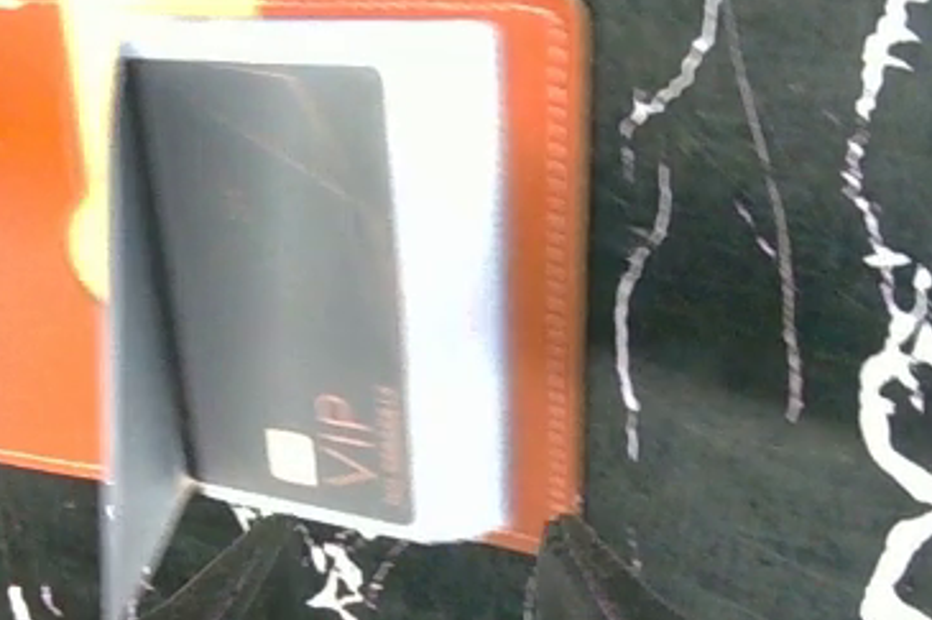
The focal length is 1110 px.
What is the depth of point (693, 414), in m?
0.195
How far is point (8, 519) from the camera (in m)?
0.285
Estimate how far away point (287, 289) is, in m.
0.199
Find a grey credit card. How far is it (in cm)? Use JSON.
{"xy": [264, 133], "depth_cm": 18.7}
